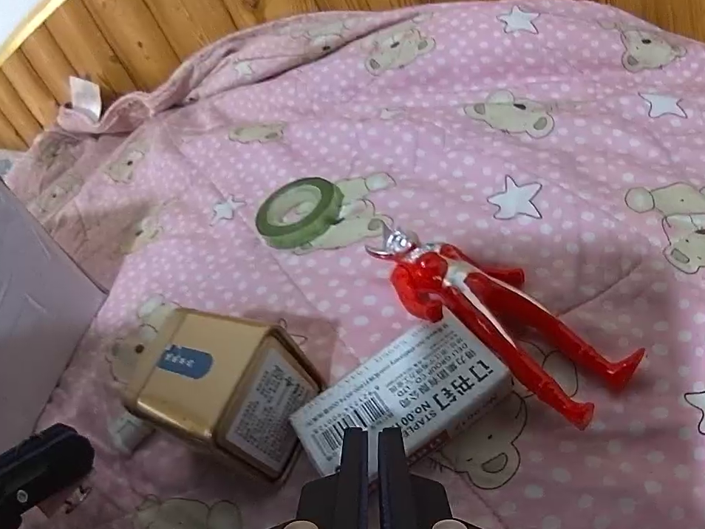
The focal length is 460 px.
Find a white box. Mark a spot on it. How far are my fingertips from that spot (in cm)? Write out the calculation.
Where the fingertips would meet: at (368, 448), depth ~ 12.9 cm
White box: at (434, 378), depth ~ 14.7 cm
Forward = object depth - fingertip depth = 14.7 - 12.9 = 1.8 cm
Right of the fingertips ~ 2.2 cm
Down from the fingertips ~ -1.8 cm
Straight-line distance = sqrt(forward**2 + right**2 + down**2) = sqrt(1.8**2 + 2.2**2 + (-1.8)**2) = 3.4 cm
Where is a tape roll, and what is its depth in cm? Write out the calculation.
Position in the image: (315, 201)
Edge pixels: (262, 237), (337, 187)
Size in pixels = sqrt((337 - 262)**2 + (237 - 187)**2) = 90 px
Actual size ~ 4.9 cm
Distance = focal length * actual size / size in pixels = 460 * 4.9 / 90 = 25.0 cm
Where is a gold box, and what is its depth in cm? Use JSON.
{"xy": [216, 381], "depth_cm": 13.5}
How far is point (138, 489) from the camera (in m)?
0.18
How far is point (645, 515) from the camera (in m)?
0.11
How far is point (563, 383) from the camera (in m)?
0.14
